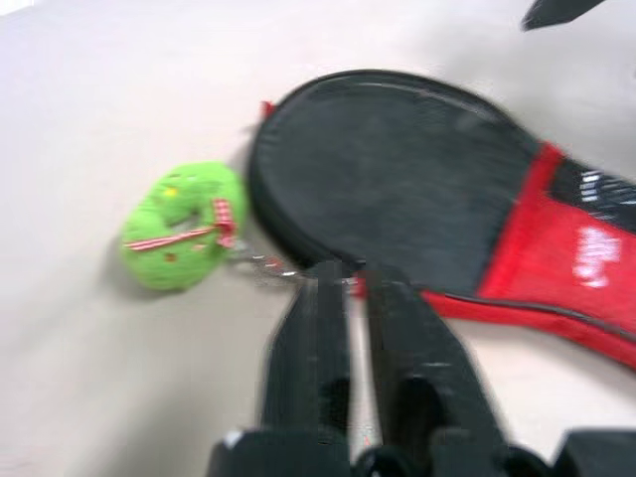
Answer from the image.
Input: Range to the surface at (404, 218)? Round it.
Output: 21 cm
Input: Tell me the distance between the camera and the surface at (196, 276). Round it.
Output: 18 cm
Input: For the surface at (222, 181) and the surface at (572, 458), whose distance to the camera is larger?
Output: The surface at (222, 181)
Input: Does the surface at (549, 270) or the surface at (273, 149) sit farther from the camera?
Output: The surface at (273, 149)
